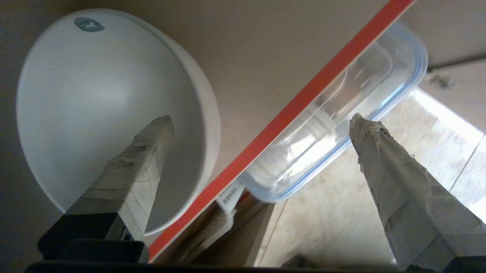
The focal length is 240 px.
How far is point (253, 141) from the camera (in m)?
0.17
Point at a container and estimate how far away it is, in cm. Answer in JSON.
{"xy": [370, 86], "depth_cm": 32.4}
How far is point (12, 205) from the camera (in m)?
0.26
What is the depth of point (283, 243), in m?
0.71
